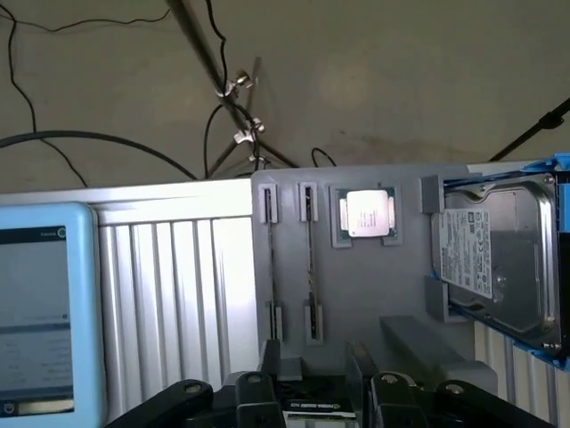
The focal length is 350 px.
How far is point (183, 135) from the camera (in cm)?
118.9
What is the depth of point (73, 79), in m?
1.190
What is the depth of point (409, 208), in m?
0.332
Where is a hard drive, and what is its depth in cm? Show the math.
Position in the image: (495, 249)
Edge pixels: (492, 182), (503, 333)
Size in pixels = √((503 − 492)² + (333 − 182)²) = 151 px
True size ≈ 10.0 cm
Depth = focal length × true size ÷ size in pixels = 350 × 10.0 ÷ 151 = 23.2 cm
